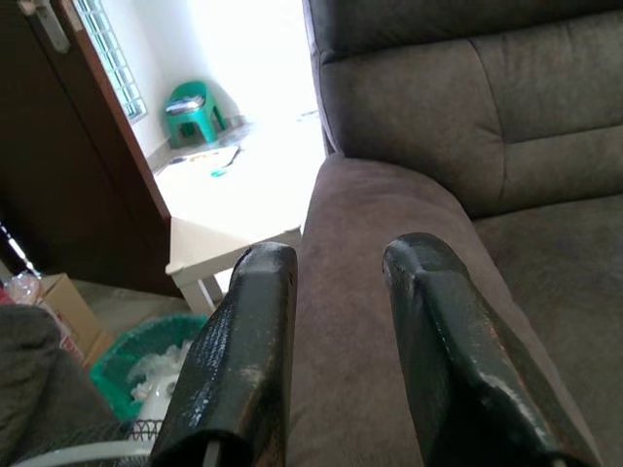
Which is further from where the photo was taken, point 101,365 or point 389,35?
point 101,365

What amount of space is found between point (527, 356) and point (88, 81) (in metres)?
1.149

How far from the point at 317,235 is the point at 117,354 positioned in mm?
594

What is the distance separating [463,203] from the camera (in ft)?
2.347

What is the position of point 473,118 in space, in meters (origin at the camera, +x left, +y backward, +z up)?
(-0.277, -0.674, 0.192)

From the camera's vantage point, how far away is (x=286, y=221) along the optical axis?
1.000m

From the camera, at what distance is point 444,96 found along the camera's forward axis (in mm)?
671

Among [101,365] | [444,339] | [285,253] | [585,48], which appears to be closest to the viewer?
[444,339]

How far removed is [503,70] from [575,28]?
136 millimetres

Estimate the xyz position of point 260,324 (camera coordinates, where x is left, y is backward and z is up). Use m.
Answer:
(0.008, -0.064, -0.015)

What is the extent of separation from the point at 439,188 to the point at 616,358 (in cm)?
35.3

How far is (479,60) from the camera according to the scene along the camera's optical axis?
2.197 ft

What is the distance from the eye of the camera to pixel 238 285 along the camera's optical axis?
0.075 m

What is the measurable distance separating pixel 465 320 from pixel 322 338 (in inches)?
12.45

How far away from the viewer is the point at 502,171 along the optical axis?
2.271 ft

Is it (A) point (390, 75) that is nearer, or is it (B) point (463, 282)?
(B) point (463, 282)

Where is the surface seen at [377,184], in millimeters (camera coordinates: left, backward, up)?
(-105, -641, 74)

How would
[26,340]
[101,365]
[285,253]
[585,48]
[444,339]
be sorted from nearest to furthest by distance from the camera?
1. [444,339]
2. [285,253]
3. [26,340]
4. [585,48]
5. [101,365]

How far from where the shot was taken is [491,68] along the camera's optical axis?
0.668 metres

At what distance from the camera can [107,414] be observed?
2.132 feet

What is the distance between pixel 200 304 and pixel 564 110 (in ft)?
2.856

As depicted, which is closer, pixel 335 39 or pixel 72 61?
pixel 335 39

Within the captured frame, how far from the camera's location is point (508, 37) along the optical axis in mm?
669
